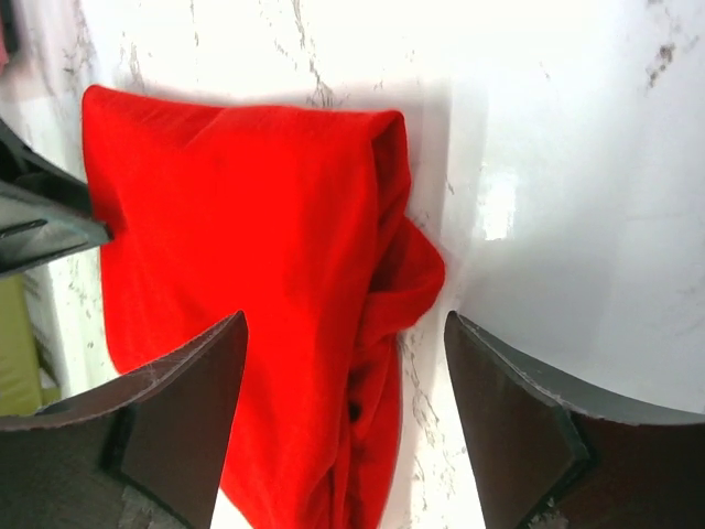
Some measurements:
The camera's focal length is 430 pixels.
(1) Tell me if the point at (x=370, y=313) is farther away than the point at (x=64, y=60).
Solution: no
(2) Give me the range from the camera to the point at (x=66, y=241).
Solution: 26.6 centimetres
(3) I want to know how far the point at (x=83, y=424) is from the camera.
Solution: 6.1 centimetres
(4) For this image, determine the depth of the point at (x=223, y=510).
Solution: 30.9 centimetres
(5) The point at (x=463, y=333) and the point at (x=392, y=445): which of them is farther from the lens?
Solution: the point at (x=392, y=445)
